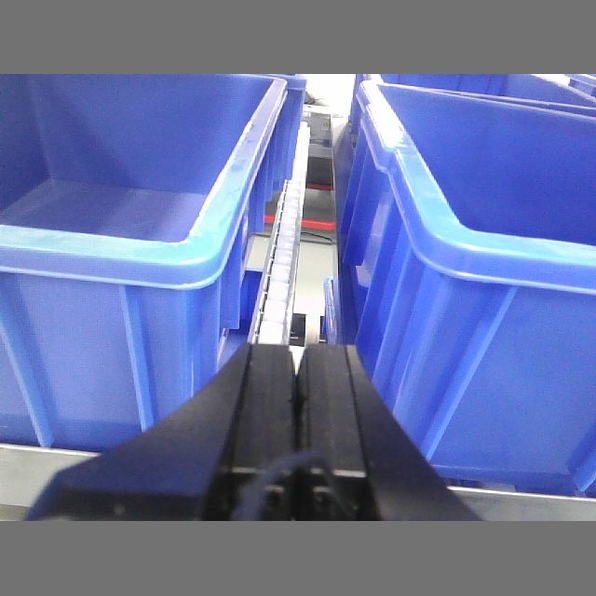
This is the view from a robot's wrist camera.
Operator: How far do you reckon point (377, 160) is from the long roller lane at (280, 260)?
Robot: Around 24.0cm
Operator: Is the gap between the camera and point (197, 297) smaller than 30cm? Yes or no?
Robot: Yes
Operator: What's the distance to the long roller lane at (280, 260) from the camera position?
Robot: Around 54.6cm
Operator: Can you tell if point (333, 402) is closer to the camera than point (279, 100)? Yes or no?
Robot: Yes
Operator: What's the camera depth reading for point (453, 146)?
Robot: Around 53.3cm
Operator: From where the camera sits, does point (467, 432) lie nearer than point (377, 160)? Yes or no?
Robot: Yes
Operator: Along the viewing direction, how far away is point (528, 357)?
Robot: Around 23.4cm
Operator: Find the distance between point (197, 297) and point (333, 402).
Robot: Around 14.7cm
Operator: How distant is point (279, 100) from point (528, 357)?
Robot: Around 33.2cm
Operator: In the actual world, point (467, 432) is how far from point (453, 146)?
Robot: Around 36.7cm
